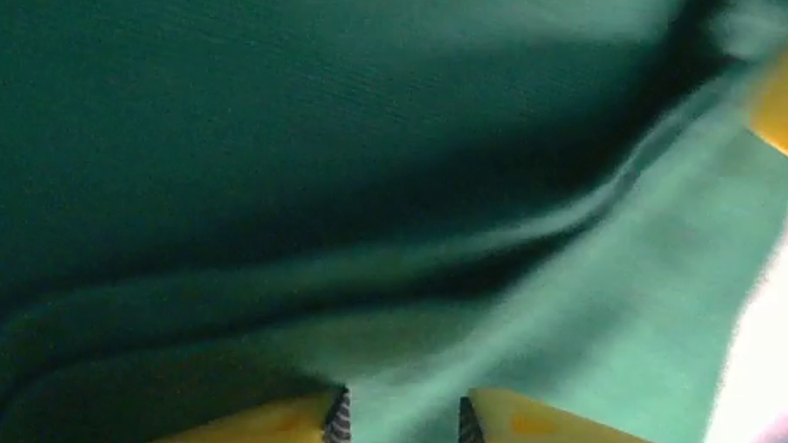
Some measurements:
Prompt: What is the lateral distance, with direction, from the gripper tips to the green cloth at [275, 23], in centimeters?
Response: It comes to 1.3 centimeters to the left.

